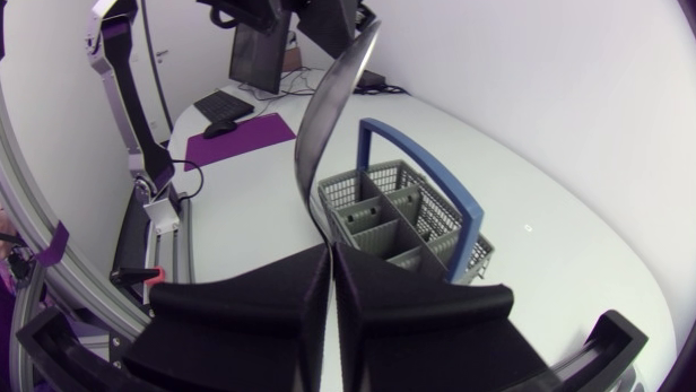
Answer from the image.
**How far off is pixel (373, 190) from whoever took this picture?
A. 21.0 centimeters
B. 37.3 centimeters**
B.

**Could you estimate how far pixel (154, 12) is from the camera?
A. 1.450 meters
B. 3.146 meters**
A.

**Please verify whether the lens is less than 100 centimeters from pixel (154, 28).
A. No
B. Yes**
A.

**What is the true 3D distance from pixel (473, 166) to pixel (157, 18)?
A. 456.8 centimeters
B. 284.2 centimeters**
B.

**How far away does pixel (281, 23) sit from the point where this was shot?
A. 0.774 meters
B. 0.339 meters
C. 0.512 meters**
A.

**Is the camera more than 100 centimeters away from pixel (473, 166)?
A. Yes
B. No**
B.

